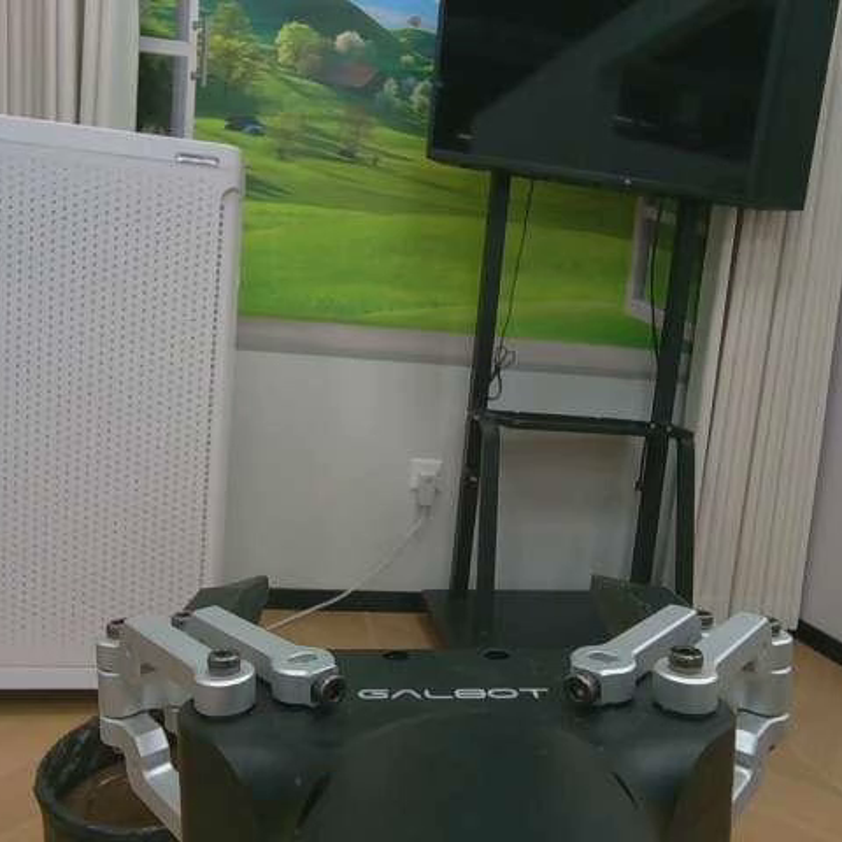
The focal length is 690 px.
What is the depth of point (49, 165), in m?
1.123
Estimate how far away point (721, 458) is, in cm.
181.2
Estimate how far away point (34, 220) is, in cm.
113.5
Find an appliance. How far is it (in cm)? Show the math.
Position in the image: (51, 386)
Endpoints: (64, 123), (66, 687)
Apparent span = sqrt((66 - 64)**2 + (687 - 123)**2) = 564 px
Actual span ~ 98.5 cm
Distance from the camera = focal length * actual span / apparent span = 690 * 98.5 / 564 = 120.5 cm
